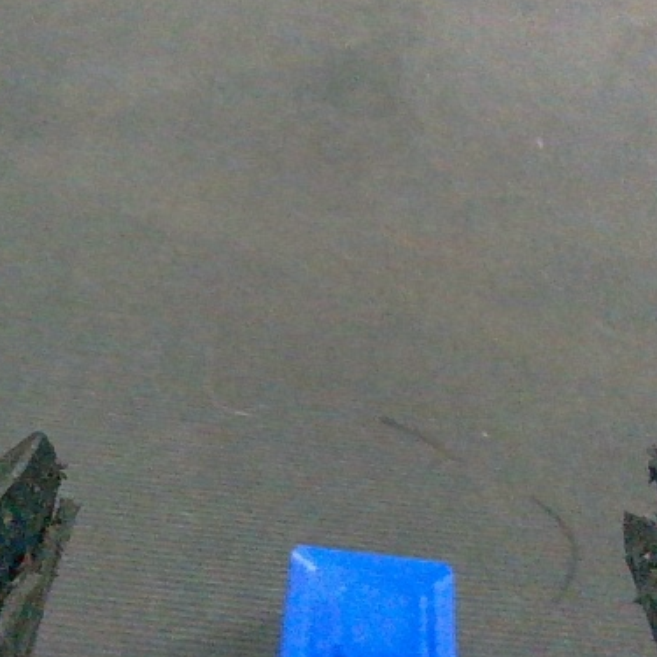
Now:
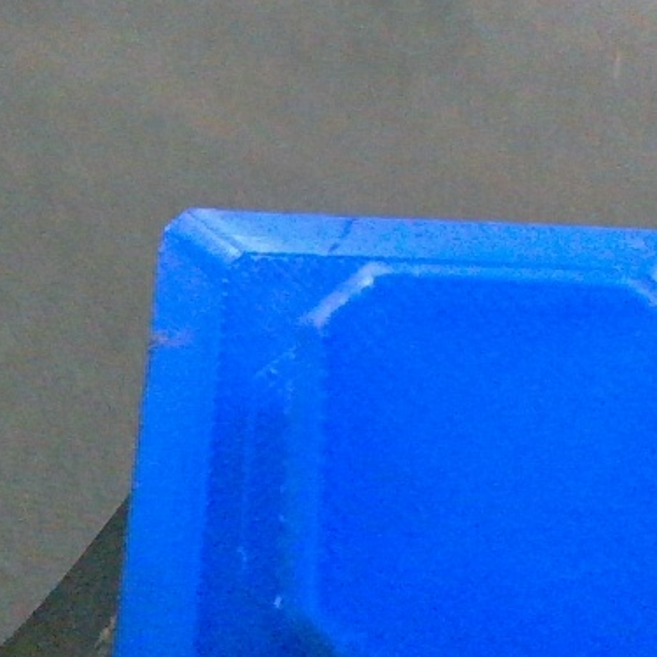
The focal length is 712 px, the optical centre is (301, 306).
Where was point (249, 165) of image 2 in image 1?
[229, 256]
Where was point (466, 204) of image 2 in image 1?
[416, 278]
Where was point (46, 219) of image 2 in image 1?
[60, 317]
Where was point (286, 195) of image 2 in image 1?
[262, 281]
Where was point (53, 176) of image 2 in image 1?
[62, 277]
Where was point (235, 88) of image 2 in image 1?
[212, 186]
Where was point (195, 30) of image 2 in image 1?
[173, 135]
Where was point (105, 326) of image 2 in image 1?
[119, 408]
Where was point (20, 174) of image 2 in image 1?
[33, 278]
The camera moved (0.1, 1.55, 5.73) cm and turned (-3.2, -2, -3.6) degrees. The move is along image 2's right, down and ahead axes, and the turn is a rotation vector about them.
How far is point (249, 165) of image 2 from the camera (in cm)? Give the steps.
Same point in image 1: (229, 256)
Lens distortion: small
Corrected for the turn = (229, 256) rotated by (3.2, 2, 3.6) degrees = (258, 212)
Parallax in y = 212 - 165 = 47 px
Pixels from centre = 212 - 306 = -94 px
Depth = (focal length * move down - pixels from centre * move ahead) / parallax = (712 * 1.55 - (-94) * 5.73) / 47 = (1103.6 - (-538.62)) / 47 = 1642.22 / 47 = 34.9 cm
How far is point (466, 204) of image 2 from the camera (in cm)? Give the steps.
Same point in image 1: (416, 278)
Lens distortion: small
Corrected for the turn = (416, 278) rotated by (3.2, 2, 3.6) degrees = (445, 246)
Parallax in y = 246 - 204 = 42 px
Pixels from centre = 246 - 306 = -60 px
Depth = (focal length * move down - pixels from centre * move ahead) / parallax = (712 * 1.55 - (-60) * 5.73) / 42 = (1103.6 - (-343.8)) / 42 = 1447.4 / 42 = 34.5 cm
